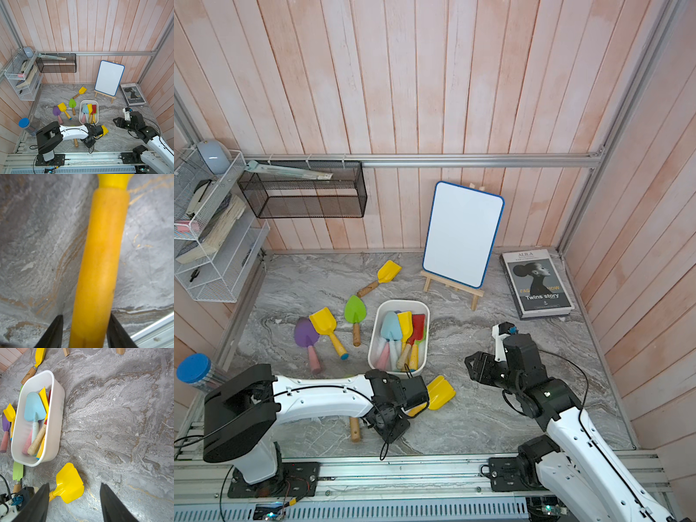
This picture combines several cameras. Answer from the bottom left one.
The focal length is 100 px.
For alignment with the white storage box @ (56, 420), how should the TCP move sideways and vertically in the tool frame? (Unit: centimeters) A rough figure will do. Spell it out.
left: five centimetres; up: zero centimetres

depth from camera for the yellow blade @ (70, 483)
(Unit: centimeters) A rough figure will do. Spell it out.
twenty-four centimetres

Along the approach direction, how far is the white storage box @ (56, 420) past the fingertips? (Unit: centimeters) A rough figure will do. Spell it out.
eighteen centimetres

